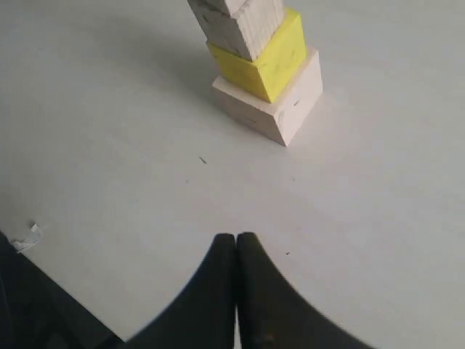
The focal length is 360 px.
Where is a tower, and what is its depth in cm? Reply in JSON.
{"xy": [263, 69], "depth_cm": 30.4}
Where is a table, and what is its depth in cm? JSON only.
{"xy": [110, 145], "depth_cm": 50.0}
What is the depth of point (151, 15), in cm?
55.9
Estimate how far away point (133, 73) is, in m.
0.53
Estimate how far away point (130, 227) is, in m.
0.45
